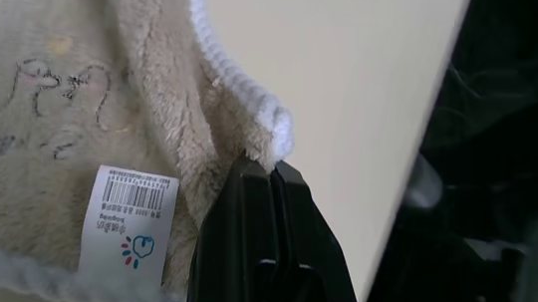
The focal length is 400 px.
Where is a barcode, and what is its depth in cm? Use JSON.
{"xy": [137, 196], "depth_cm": 14.0}
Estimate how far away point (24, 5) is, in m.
0.19
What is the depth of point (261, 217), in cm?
10.4
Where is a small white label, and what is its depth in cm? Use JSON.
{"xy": [129, 213], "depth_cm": 13.9}
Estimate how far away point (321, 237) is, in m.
0.10
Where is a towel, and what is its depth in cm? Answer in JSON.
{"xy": [83, 69], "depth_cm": 18.1}
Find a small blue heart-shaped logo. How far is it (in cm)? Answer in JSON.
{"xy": [137, 249], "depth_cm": 13.9}
